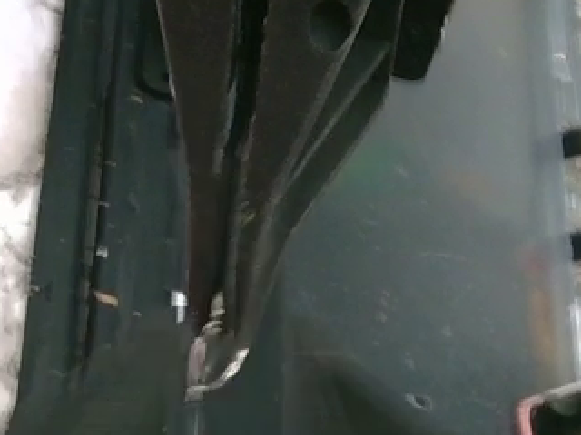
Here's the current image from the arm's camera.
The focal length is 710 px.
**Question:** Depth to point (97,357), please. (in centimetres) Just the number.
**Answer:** 34.7

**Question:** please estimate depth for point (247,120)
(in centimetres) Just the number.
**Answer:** 14.4

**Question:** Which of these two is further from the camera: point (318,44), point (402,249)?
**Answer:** point (402,249)

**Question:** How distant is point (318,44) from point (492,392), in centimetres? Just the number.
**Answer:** 50.0

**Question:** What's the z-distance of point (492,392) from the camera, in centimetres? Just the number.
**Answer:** 57.3

